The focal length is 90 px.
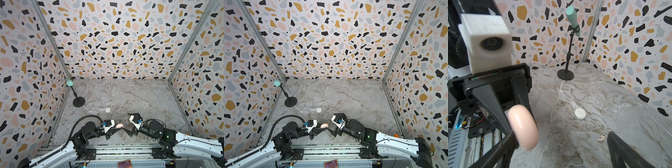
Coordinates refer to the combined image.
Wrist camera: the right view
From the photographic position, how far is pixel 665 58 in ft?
1.508

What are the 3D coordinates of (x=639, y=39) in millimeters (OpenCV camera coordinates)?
(460, -242, 536)

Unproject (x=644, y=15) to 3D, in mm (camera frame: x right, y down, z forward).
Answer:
(457, -347, 497)

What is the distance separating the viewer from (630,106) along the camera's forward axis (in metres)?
0.503

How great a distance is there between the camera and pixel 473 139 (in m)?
0.294

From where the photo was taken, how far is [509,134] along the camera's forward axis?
3.48 inches

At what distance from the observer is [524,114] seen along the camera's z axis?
0.101 meters

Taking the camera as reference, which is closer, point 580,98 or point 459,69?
point 459,69

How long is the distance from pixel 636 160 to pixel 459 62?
0.944ft

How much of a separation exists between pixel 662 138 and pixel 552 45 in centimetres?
75.2

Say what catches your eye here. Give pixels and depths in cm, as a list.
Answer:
- mint microphone (572,20): 42.1 cm
- closed white round case (580,113): 39.7 cm

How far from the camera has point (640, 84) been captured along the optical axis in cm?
57.1

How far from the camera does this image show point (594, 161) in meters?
0.291

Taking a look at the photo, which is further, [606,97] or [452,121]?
[606,97]

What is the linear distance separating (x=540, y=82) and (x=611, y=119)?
0.404 meters

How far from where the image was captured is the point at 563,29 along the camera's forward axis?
680mm

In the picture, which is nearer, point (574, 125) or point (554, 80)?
point (574, 125)
